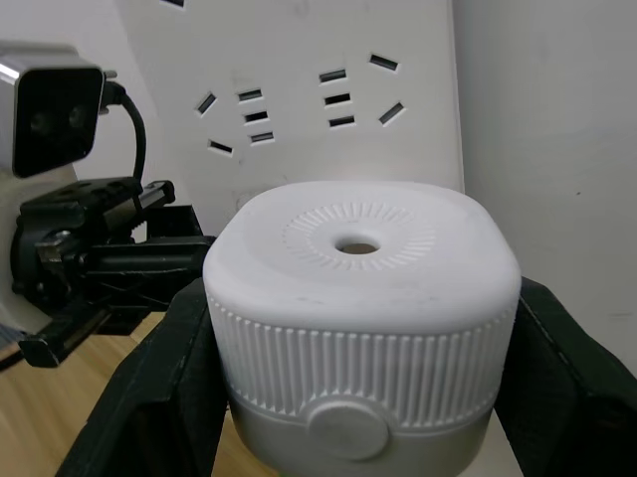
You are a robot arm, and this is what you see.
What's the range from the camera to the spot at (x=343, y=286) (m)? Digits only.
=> 0.062
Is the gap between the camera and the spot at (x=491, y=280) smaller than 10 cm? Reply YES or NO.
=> YES
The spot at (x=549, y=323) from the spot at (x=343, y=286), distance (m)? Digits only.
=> 0.038
